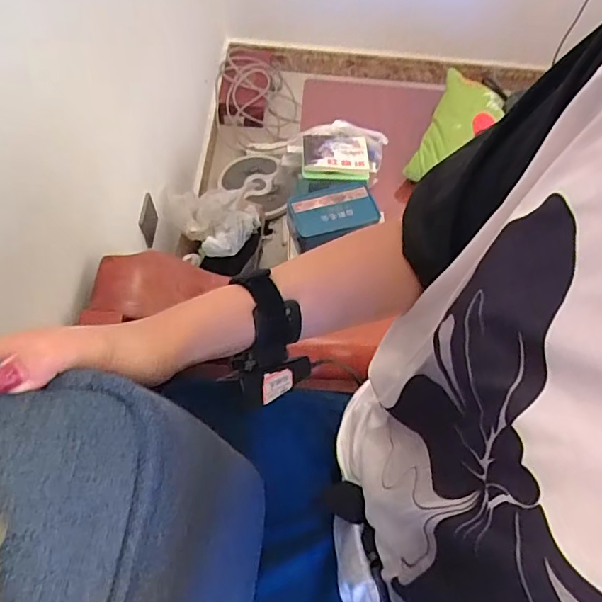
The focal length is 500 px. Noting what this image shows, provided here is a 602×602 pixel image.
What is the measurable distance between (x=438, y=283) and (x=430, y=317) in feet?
0.10

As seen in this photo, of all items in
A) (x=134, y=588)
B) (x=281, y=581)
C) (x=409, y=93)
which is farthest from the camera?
(x=409, y=93)

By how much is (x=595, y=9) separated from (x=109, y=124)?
4.491ft

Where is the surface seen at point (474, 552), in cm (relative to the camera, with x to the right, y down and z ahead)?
(8.2, 11.9, 23.9)

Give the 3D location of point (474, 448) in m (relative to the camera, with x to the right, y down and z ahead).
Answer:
(0.091, 0.077, 0.265)

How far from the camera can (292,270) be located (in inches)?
14.64

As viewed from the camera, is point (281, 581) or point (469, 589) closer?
point (469, 589)

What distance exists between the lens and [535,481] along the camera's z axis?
219 mm

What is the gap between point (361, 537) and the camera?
42.8 cm

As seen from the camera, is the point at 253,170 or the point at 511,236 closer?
the point at 511,236

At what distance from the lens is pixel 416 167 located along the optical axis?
111.0 cm

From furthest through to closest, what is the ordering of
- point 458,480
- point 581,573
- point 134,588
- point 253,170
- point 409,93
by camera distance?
point 253,170 > point 409,93 > point 458,480 > point 134,588 > point 581,573

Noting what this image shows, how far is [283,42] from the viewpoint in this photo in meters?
2.07

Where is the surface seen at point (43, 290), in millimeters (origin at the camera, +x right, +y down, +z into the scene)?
(-552, -24, 1083)

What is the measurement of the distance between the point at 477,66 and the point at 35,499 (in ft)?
6.83

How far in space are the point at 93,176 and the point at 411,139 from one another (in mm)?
1101

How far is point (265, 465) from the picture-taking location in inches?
34.34

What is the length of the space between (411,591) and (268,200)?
4.837 ft

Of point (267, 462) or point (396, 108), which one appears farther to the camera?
point (396, 108)

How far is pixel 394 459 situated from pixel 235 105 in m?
1.68

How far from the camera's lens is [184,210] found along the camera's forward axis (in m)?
1.24

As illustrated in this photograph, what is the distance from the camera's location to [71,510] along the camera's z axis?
215mm

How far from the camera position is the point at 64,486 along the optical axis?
218 mm
